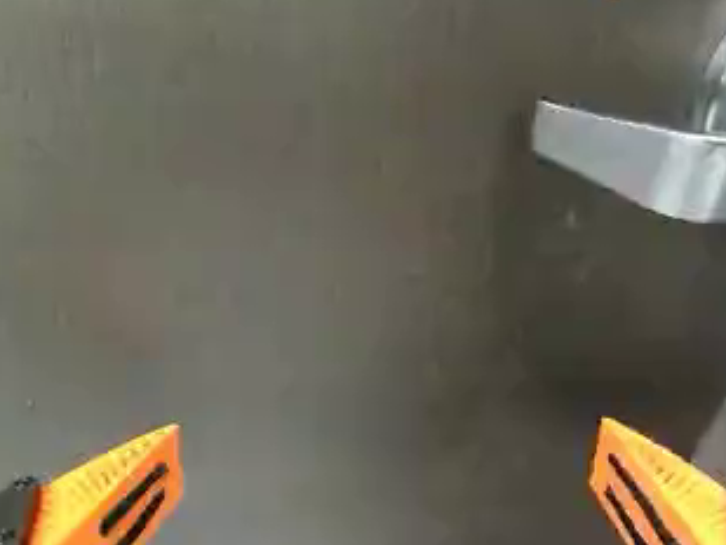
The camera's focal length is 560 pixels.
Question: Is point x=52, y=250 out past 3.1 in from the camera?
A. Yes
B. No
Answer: A.

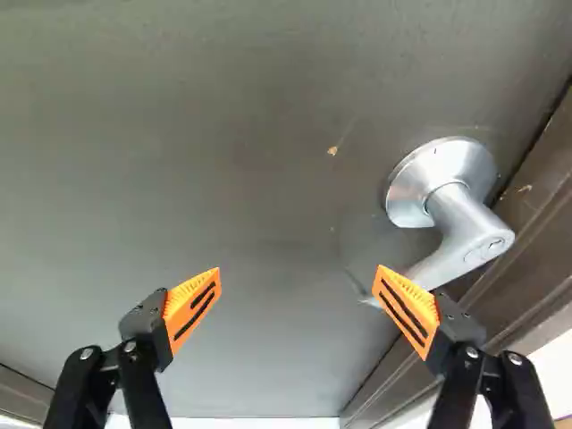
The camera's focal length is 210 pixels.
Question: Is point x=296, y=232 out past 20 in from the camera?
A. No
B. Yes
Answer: A.

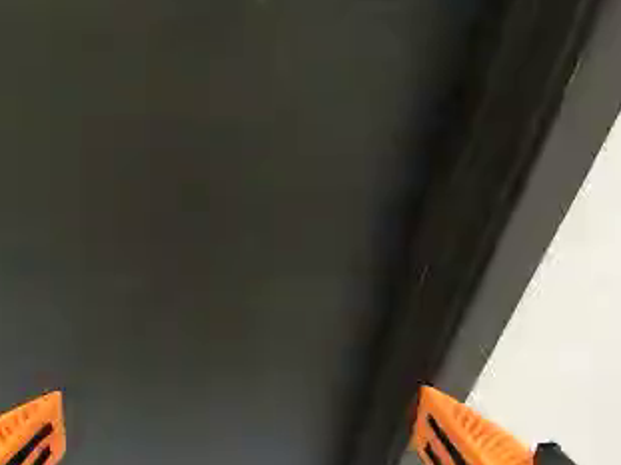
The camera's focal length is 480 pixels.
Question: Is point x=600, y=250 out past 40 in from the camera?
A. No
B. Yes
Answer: A.

